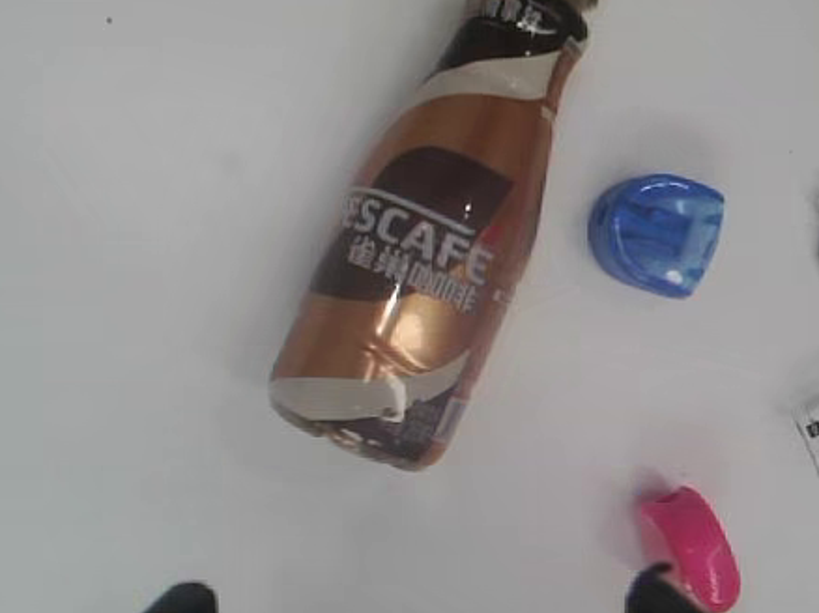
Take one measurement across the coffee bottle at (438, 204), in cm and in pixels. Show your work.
Real size ~ 5.3 cm
Edge pixels: (359, 171), (532, 245)
Size in pixels = sqrt((532 - 359)**2 + (245 - 171)**2) = 188 px
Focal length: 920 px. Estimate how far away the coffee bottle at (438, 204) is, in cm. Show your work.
Distance = focal length * real size / size in pixels = 920 * 5.3 / 188 = 25.9 cm
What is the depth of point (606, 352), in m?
0.317
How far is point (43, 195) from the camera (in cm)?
28.5
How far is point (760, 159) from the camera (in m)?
0.313
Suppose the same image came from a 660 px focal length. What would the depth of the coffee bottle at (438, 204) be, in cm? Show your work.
Distance = focal length * real size / size in pixels = 660 * 5.3 / 188 = 18.6 cm
